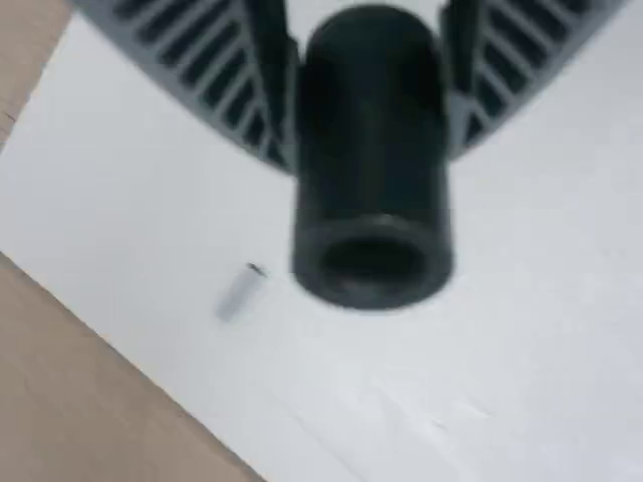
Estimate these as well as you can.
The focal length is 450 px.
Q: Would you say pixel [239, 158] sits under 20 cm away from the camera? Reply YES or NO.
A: NO
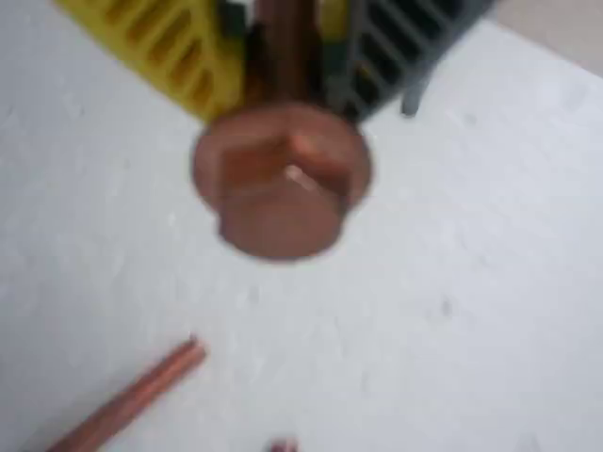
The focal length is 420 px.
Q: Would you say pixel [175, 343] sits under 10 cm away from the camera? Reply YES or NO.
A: NO
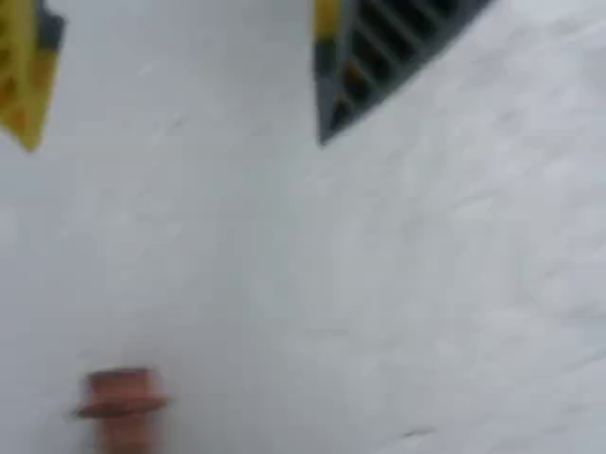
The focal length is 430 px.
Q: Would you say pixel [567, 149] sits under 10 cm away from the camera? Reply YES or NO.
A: NO
